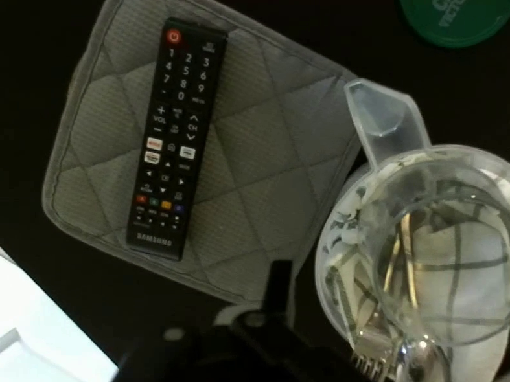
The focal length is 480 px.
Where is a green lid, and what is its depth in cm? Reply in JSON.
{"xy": [455, 19], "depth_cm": 34.8}
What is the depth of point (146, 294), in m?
0.405
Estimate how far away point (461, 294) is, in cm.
29.0
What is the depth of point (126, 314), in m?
0.410
